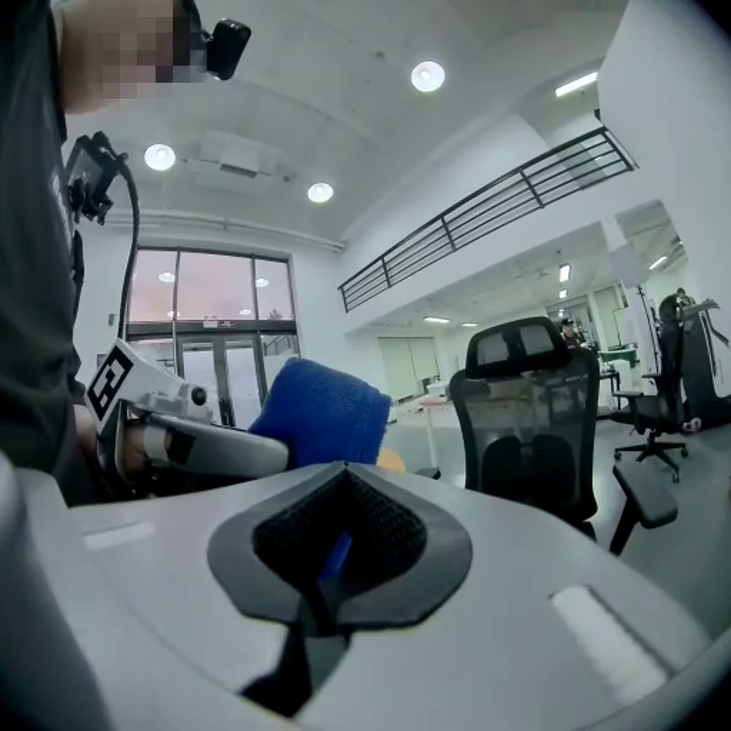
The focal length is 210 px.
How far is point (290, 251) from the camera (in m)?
4.889
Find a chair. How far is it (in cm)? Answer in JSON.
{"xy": [526, 421], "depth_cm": 57.8}
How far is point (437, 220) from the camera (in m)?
3.349
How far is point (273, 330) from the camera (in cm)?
470.9
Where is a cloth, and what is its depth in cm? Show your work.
Location: (317, 411)
Endpoints: (266, 402), (381, 444)
Span in pixels = sqrt((381 - 266)^2 + (444 - 402)^2) = 122 px
Physical span ≈ 8.0 cm
Distance = focal length * physical span / span in pixels = 210 * 8.0 / 122 = 13.8 cm
